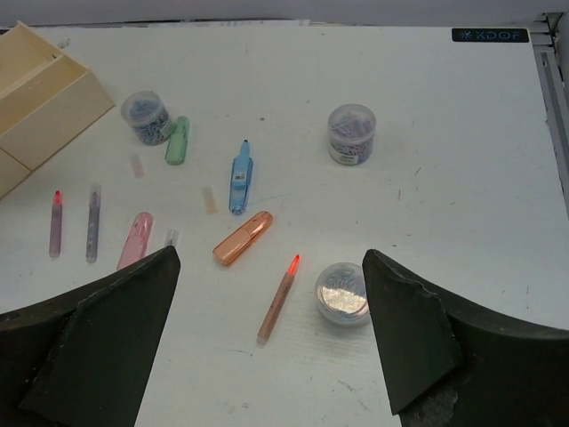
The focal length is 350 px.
Determine whether point (190, 369) is located at a distance greater than 22 centimetres from the camera. Return a boolean. Answer: true
For point (420, 135) and point (259, 335), which is farther from the camera? Answer: point (420, 135)
please estimate depth for point (338, 316)
Don't use digits. Answer: thirty-three centimetres
depth check: point (529, 293) vs point (377, 176), which is farther Answer: point (377, 176)
what's the real distance point (338, 316) to point (259, 335)
Don't use digits. Answer: ten centimetres
Point (420, 135) and point (377, 176): distance? Don't use digits. Answer: nine centimetres
